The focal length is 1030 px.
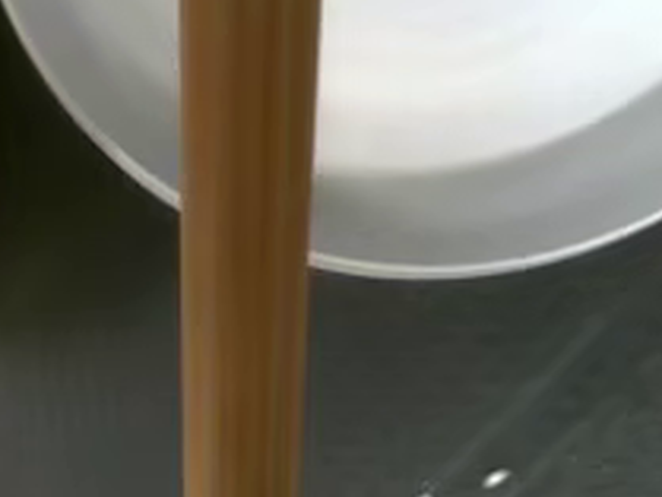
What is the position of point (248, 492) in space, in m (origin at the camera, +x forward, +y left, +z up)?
(0.073, 0.006, -0.018)

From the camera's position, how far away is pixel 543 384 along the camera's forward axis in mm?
232

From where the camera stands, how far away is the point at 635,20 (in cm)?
21.4

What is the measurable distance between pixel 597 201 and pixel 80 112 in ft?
0.347

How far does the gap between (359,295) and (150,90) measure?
6.5cm

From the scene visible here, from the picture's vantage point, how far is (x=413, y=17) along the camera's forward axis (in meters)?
0.220

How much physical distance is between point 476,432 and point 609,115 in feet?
0.244

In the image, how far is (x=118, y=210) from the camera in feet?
0.780

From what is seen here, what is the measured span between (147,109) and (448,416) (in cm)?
9.6

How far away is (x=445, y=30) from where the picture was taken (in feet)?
0.721

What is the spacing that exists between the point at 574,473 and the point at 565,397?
0.058ft

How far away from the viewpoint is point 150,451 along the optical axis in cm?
24.6

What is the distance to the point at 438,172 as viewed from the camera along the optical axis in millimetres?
223

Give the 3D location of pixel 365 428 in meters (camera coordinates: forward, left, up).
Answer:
(0.239, -0.007, -0.042)

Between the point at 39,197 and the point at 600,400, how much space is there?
0.136 m

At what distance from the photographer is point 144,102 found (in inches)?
8.82

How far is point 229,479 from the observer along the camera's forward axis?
0.073 metres

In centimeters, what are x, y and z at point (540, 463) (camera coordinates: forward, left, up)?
(23.4, -4.6, -4.8)
